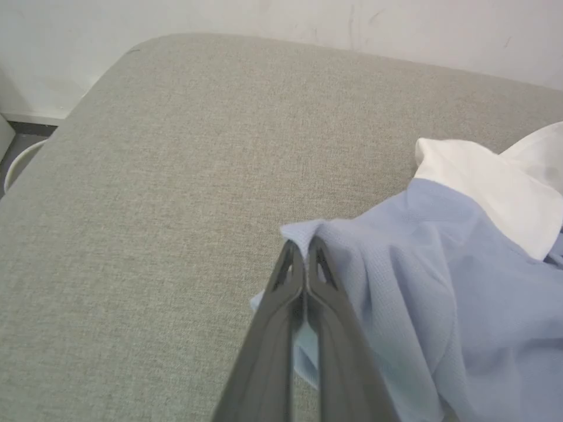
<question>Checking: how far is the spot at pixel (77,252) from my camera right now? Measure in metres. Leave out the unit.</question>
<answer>0.198</answer>
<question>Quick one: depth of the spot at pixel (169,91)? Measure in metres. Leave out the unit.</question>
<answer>0.300</answer>
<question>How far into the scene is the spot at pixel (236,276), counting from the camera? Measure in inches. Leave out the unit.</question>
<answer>7.2</answer>
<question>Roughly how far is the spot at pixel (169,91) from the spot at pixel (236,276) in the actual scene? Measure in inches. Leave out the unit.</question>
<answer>8.5</answer>
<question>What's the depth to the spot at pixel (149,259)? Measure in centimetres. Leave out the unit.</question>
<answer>19.2</answer>
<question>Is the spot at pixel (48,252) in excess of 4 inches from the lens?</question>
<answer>Yes</answer>
